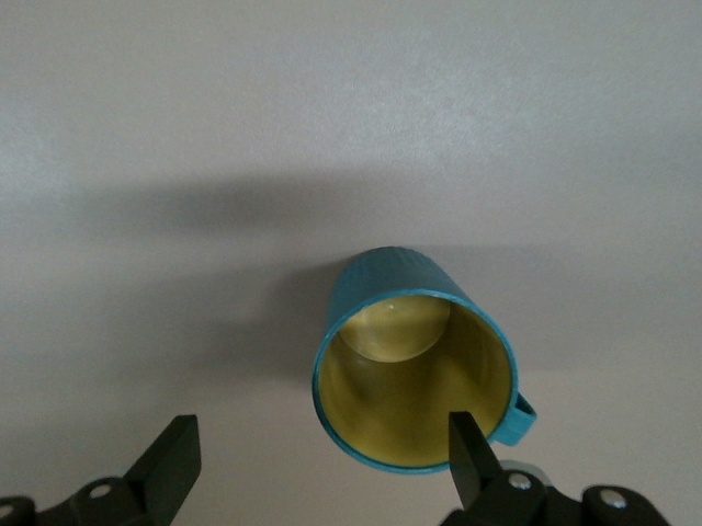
### What's the depth to the cup near 412,374?
Maybe 0.252 m.

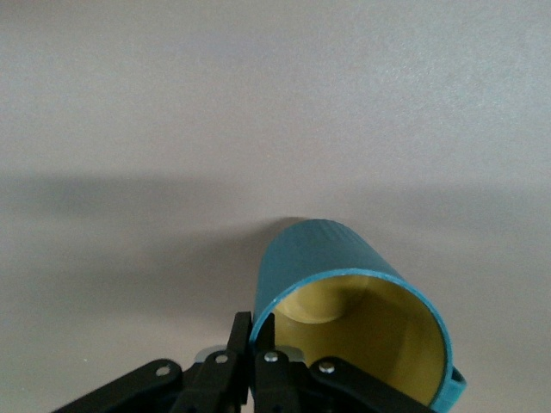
### What's the depth to the teal cup near 343,259?
Maybe 0.143 m.

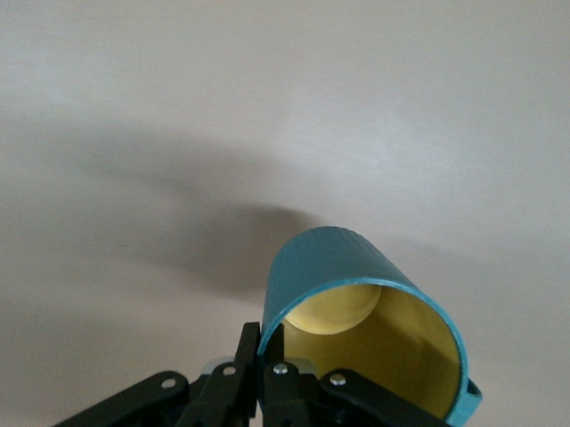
### What's the depth to the cup near 351,271?
Maybe 0.136 m.

